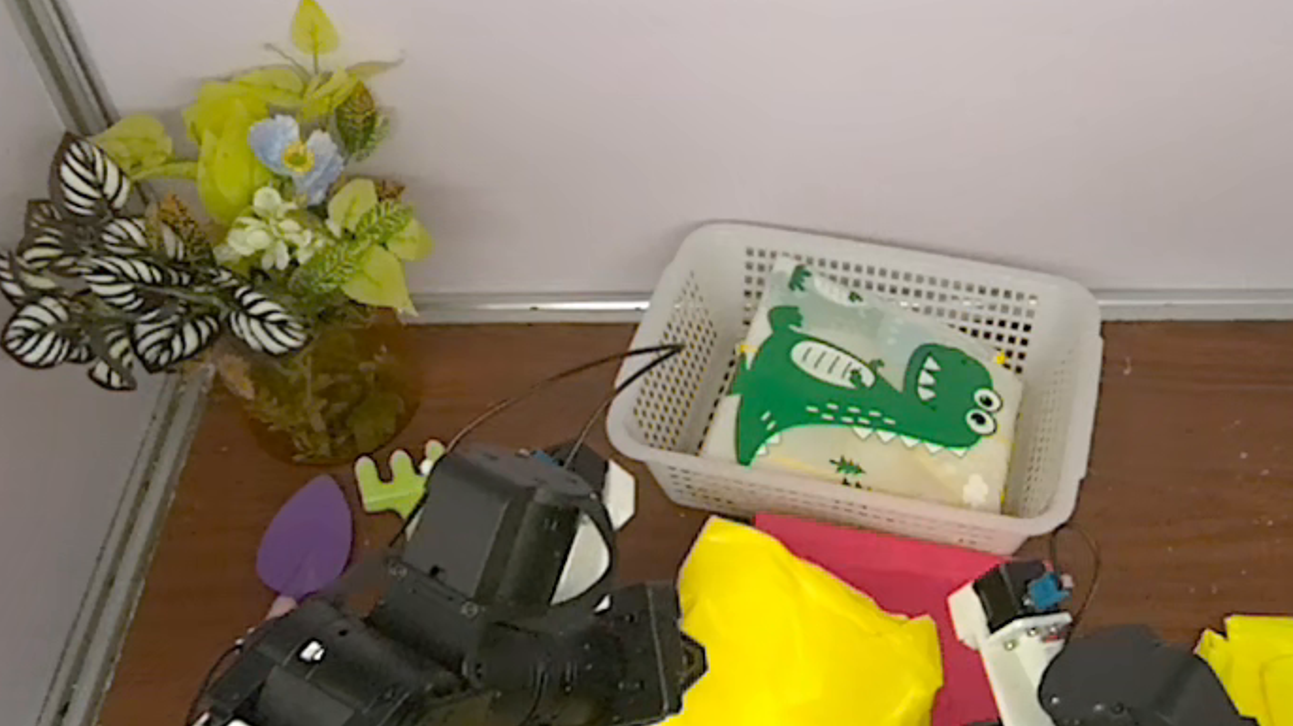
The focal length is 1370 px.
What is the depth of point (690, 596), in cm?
76.4
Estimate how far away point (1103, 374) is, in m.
1.047
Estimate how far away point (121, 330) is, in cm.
91.3
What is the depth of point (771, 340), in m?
1.094
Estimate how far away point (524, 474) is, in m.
0.594
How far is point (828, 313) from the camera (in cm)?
113.2
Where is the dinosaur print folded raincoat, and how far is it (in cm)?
(851, 381), 108.4 cm
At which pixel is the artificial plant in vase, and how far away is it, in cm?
(266, 236), 96.2 cm
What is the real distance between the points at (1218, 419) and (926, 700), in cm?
53.9
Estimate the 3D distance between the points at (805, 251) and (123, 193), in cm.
52.2
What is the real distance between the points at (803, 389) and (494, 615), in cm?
55.4
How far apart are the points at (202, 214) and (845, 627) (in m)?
0.577
